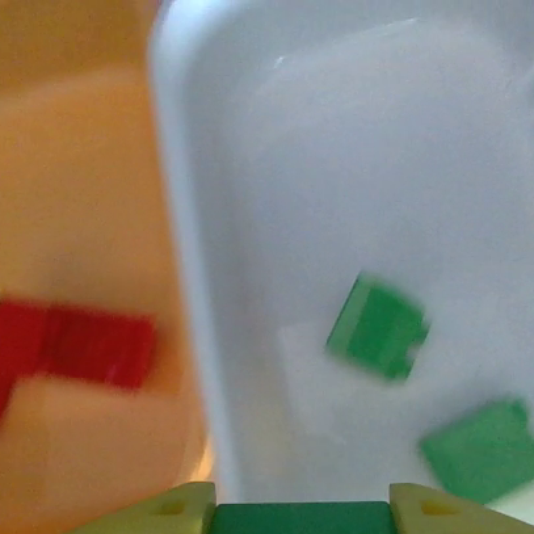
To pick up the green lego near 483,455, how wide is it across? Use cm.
~3.7 centimeters.

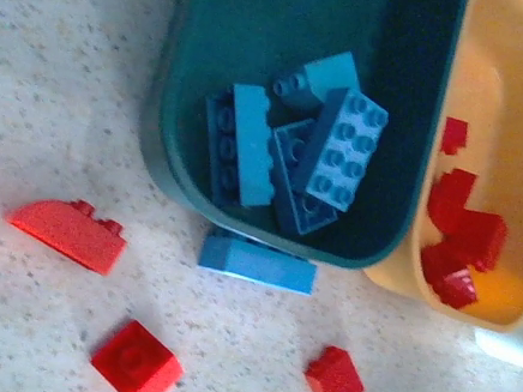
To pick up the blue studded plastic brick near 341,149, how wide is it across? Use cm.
~3.6 centimeters.

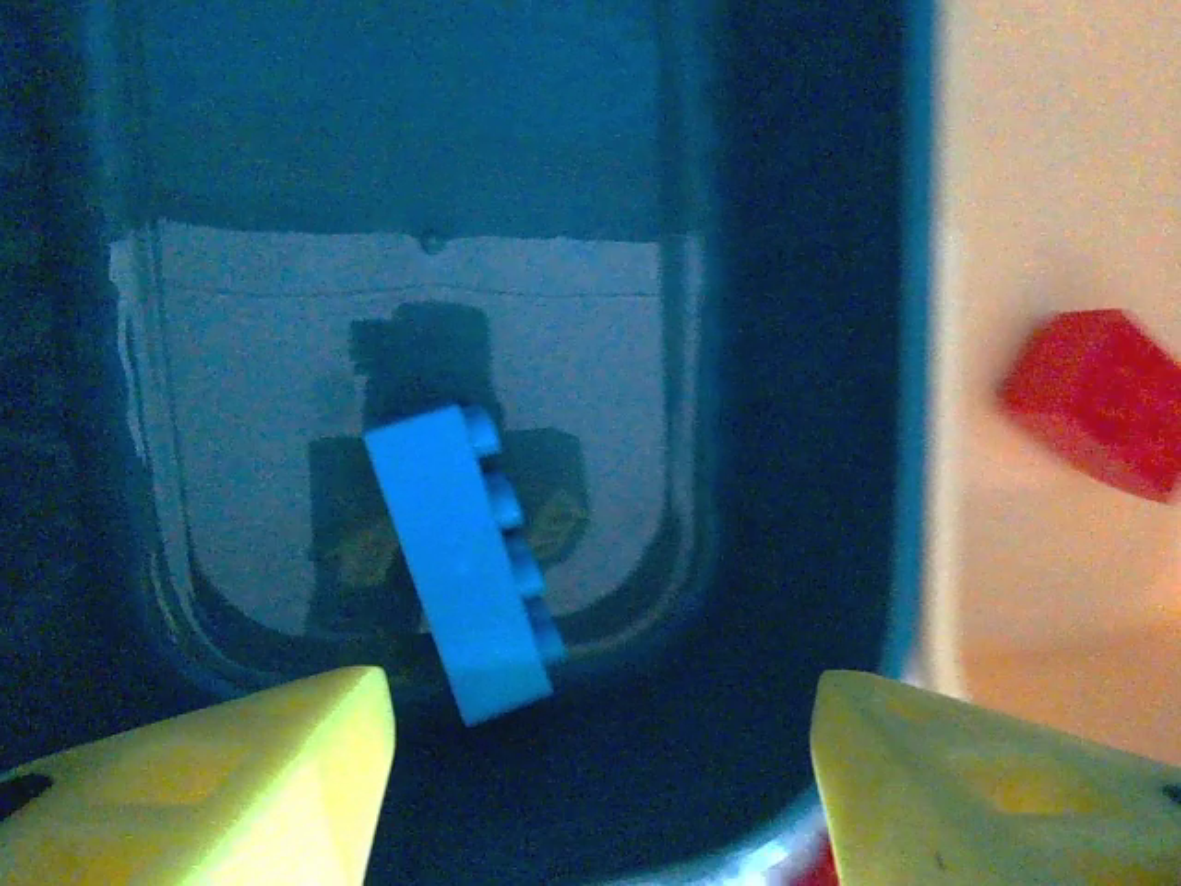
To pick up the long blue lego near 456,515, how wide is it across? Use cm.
~2.4 centimeters.

